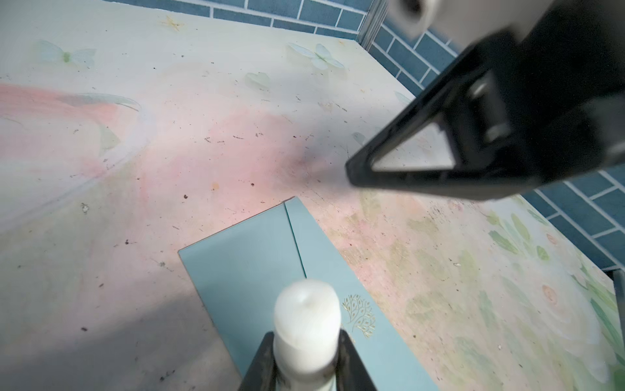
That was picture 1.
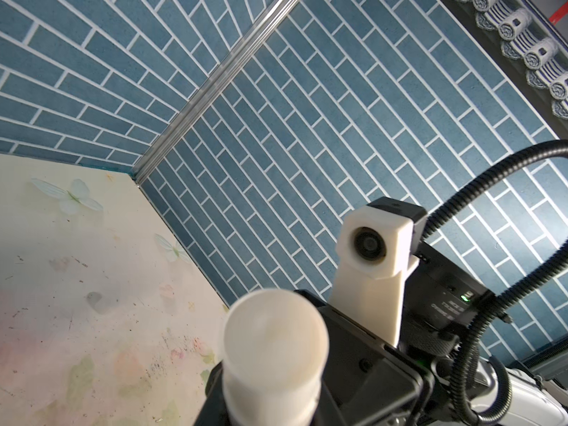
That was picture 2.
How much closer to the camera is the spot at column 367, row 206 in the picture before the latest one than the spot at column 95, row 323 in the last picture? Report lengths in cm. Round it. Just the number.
7

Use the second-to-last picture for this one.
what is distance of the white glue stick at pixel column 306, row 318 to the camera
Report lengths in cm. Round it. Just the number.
7

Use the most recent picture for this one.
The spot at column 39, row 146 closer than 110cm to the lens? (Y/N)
Y

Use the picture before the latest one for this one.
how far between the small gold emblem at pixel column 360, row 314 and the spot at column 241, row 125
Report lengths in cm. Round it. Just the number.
22

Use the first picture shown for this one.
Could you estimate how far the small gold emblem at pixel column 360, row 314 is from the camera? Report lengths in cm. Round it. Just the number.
18

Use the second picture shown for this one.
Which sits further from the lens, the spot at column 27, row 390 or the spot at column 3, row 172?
spot at column 3, row 172

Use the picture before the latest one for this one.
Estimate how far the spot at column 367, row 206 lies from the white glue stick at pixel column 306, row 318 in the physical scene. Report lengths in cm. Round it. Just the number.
20

